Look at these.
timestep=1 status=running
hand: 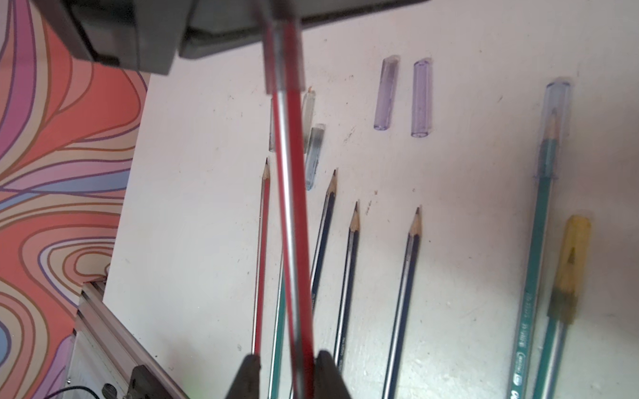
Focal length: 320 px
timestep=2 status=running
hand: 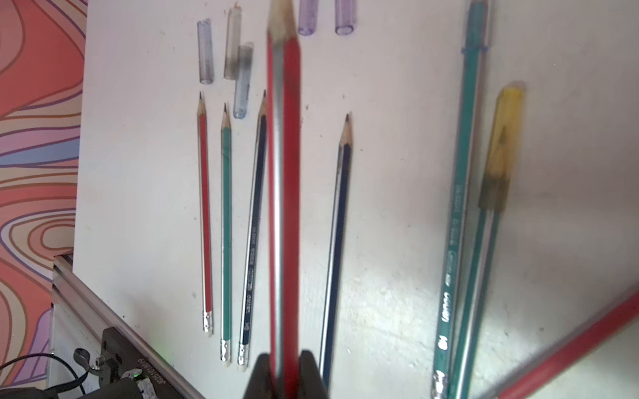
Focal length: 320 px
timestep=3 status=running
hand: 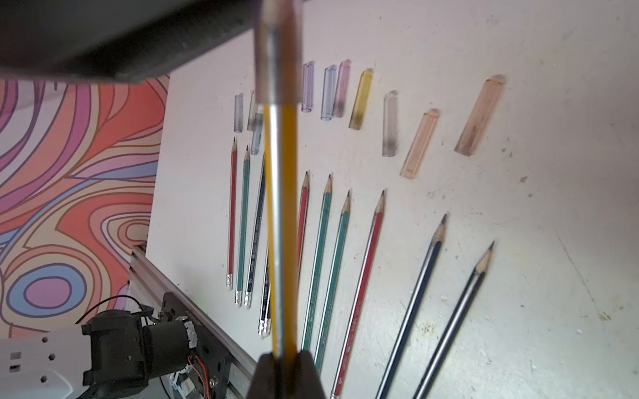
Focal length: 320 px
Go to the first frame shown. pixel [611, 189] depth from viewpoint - 6.7 inches
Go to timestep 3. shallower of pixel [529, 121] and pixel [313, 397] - pixel [313, 397]
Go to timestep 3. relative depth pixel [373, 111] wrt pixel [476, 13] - 1.9 inches
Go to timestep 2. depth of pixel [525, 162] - 5.7 inches
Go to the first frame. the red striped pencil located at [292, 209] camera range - 3.2 inches
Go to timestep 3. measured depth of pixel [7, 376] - 10.8 inches
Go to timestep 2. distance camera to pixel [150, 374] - 11.5 inches
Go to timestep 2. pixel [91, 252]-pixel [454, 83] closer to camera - pixel [454, 83]
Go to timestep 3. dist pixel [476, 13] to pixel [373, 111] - 3.8 inches
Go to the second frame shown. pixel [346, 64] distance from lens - 7.4 inches
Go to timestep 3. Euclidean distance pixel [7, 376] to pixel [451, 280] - 15.6 inches
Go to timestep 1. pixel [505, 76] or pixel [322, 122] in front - pixel [505, 76]
